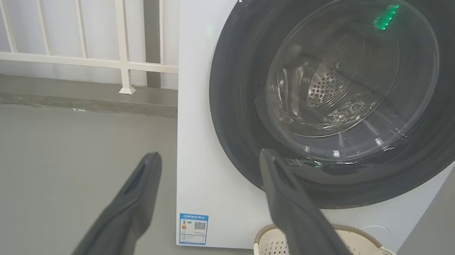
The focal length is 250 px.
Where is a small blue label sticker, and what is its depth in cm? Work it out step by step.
Position in the image: (194, 222)
Edges: (179, 228), (206, 230)
Size in the image = √((206 − 179)² + (230 − 228)²) = 27 px
Physical size ≈ 6.2 cm
Depth = focal length × physical size / size in the image = 250 × 6.2 / 27 = 57.4 cm
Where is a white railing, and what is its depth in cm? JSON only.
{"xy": [122, 63], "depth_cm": 118.8}
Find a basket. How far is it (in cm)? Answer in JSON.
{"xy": [365, 248], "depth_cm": 54.2}
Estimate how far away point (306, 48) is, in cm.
43.6
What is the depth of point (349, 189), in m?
0.488
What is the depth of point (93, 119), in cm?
115.8
